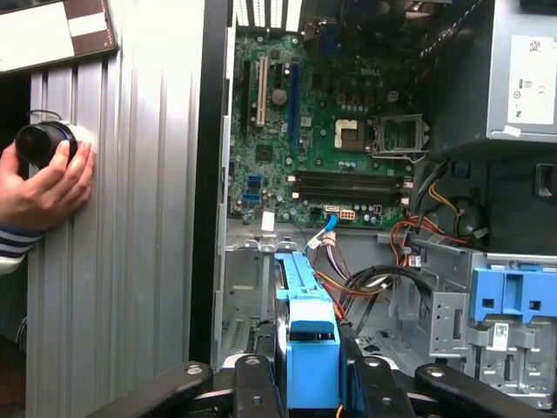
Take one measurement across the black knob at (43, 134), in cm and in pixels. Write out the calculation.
Actual size ≈ 4.9 cm
Opposite edges: (39, 121), (52, 158)
Size in pixels = √((52 - 39)² + (158 - 121)²) = 39 px
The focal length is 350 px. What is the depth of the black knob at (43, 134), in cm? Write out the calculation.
Depth = focal length · actual size / size in pixels = 350 · 4.9 / 39 = 44.0 cm
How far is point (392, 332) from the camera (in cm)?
46.9
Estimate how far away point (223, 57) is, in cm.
29.0
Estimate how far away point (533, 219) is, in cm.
36.7
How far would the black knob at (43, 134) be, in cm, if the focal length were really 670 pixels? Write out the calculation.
Depth = focal length · actual size / size in pixels = 670 · 4.9 / 39 = 84.2 cm
